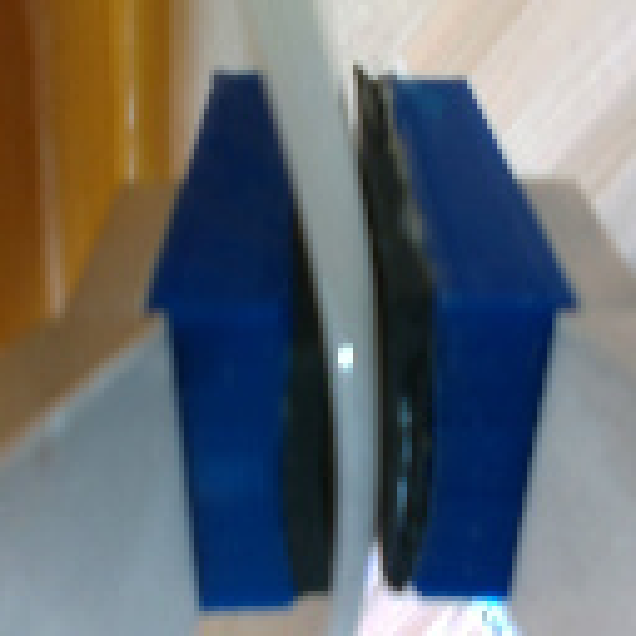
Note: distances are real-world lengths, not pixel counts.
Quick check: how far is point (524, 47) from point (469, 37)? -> About 3 cm
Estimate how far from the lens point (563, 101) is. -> About 33 cm
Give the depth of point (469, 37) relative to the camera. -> About 30 cm
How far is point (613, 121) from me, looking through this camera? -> About 34 cm
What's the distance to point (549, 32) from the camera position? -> About 31 cm
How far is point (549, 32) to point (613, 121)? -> About 6 cm
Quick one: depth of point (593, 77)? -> About 33 cm
